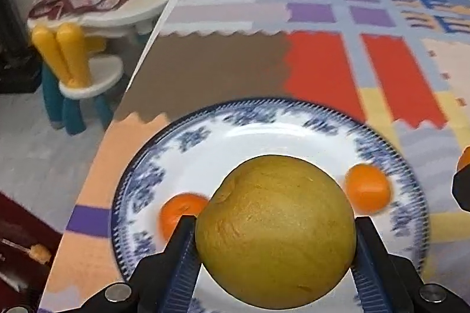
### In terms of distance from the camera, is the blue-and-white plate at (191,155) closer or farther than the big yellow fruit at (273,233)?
farther

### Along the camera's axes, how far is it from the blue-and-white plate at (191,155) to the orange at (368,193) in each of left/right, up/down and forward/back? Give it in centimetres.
right by 12.9 cm, down by 2.3 cm and back by 4.6 cm

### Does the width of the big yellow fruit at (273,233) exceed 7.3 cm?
no

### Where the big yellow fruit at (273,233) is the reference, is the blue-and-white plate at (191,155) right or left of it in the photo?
left

